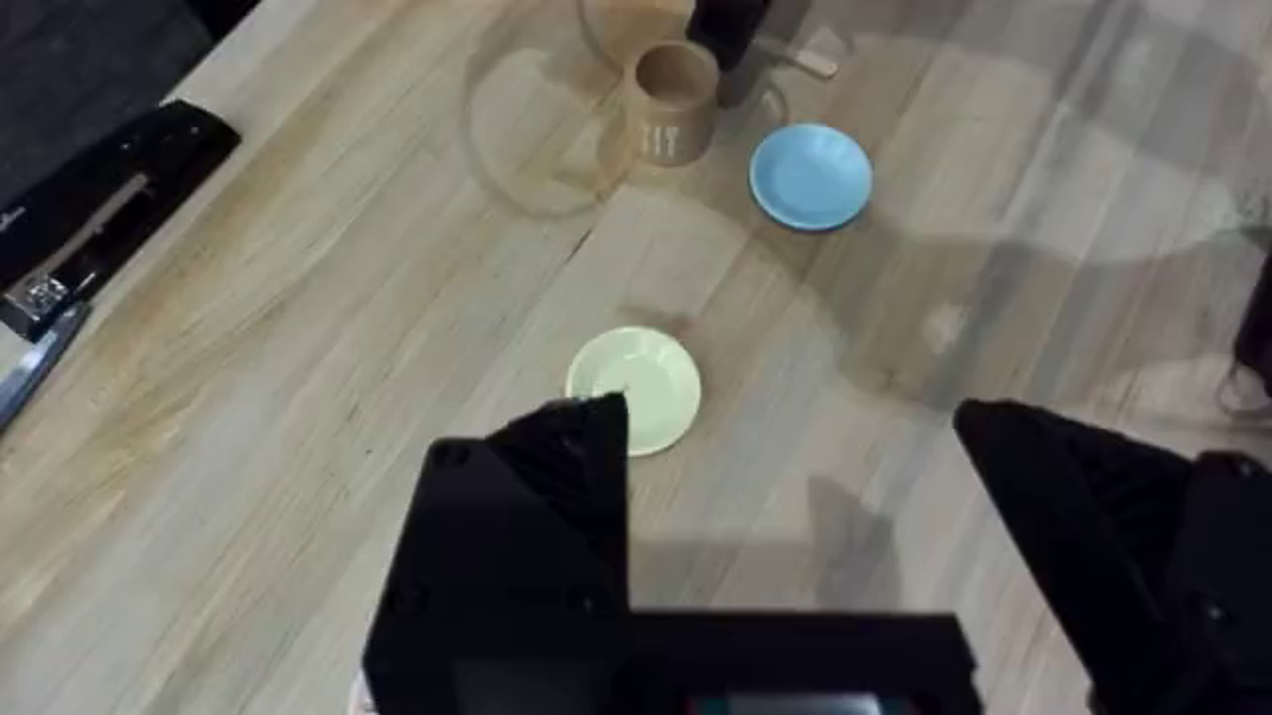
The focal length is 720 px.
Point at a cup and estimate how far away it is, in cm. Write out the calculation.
Location: (672, 70)
Edge pixels: (672, 40), (672, 165)
Apparent size = 165 - 40 = 125 px
Real size ≈ 7.6 cm
Distance = focal length × real size / apparent size = 720 × 7.6 / 125 = 43.8 cm
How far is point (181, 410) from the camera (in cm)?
43.6
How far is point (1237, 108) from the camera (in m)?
0.499
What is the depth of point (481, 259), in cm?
46.7
